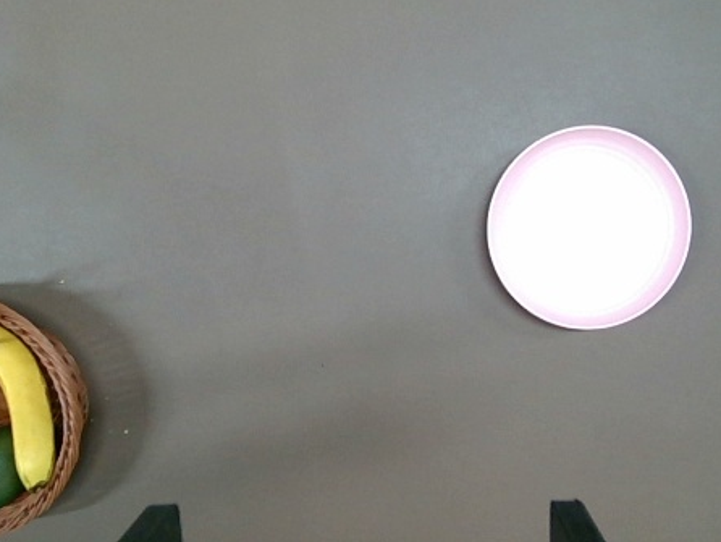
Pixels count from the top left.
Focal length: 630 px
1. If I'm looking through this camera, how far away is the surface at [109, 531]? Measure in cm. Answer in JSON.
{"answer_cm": 68.5}
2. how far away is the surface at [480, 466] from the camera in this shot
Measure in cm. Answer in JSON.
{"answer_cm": 63.6}
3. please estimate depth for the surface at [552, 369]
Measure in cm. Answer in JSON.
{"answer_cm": 62.1}
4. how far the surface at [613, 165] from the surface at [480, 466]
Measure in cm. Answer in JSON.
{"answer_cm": 33.1}
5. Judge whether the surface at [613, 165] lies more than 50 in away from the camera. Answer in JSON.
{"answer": false}
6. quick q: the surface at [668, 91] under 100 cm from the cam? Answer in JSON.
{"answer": true}
